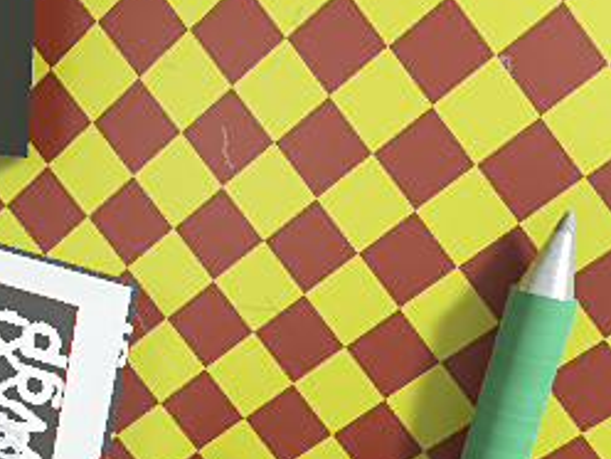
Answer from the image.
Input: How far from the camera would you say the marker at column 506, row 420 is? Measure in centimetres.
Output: About 12.2 cm.
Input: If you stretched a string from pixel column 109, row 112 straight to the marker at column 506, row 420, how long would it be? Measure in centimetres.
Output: About 11.0 cm.
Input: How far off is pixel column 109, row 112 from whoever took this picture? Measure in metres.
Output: About 0.144 m.
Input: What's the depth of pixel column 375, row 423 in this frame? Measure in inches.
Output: About 5.5 in.
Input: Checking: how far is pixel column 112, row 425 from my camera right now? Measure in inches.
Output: About 5.8 in.
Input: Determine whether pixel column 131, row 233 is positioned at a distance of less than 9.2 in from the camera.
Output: Yes.
